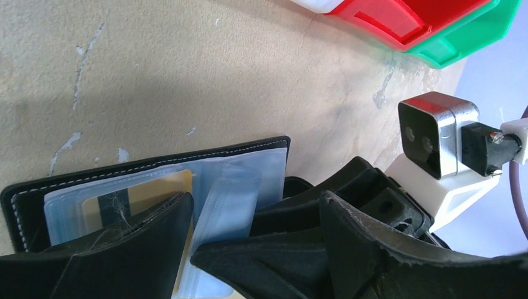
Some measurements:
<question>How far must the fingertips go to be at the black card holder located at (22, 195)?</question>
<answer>roughly 3.9 in</answer>
